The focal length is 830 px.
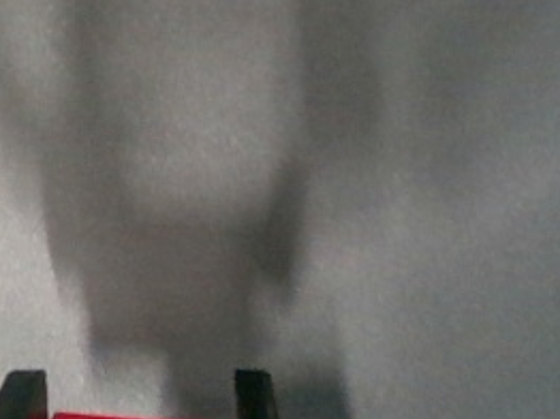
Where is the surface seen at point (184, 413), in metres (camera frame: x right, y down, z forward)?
(-0.021, 0.045, 0.186)

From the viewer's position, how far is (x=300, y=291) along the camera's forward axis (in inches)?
6.84

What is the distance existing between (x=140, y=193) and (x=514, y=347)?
3.40 inches

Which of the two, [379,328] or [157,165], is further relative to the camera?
[379,328]

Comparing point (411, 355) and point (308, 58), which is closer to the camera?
point (308, 58)

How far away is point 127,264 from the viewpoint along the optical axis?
16.7 cm

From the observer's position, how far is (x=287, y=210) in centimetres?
16.5

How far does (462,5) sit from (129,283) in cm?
8.4

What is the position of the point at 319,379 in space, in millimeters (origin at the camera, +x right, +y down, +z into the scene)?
(8, 36, 185)

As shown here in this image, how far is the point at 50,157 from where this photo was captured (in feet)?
0.506

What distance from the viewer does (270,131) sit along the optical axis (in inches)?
6.16

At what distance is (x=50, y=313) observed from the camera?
171mm

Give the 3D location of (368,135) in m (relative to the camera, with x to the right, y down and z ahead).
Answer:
(0.016, -0.014, 0.159)

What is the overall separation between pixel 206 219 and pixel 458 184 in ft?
0.162

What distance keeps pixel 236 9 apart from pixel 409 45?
3.2cm

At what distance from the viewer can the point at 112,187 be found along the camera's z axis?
158 millimetres

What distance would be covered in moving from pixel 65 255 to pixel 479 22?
91mm

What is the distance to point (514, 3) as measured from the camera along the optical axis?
149 millimetres

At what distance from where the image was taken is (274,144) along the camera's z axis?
15.8cm

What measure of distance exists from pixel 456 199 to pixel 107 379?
0.082m
